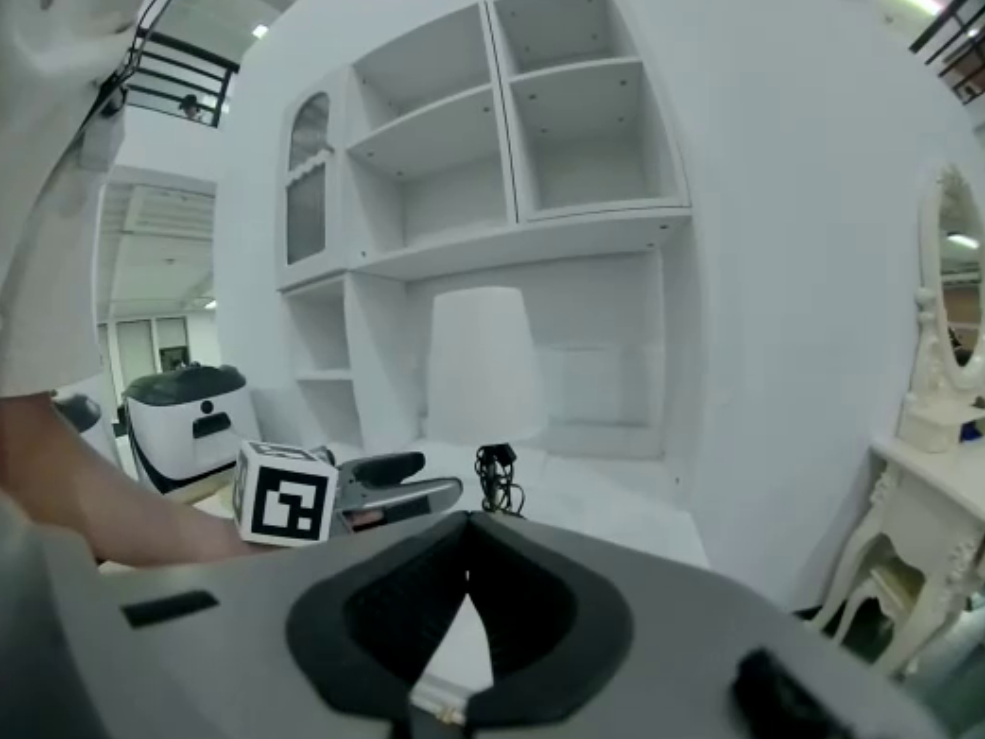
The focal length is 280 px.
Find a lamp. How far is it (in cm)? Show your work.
Location: (481, 363)
Endpoints: (430, 400), (543, 400)
Size in the image = 543 − 430 = 113 px
Physical size ≈ 13.6 cm
Distance from the camera = focal length × physical size ÷ size in the image = 280 × 13.6 ÷ 113 = 33.7 cm
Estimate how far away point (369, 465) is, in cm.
29.6
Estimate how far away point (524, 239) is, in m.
0.51
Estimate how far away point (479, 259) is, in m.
0.66
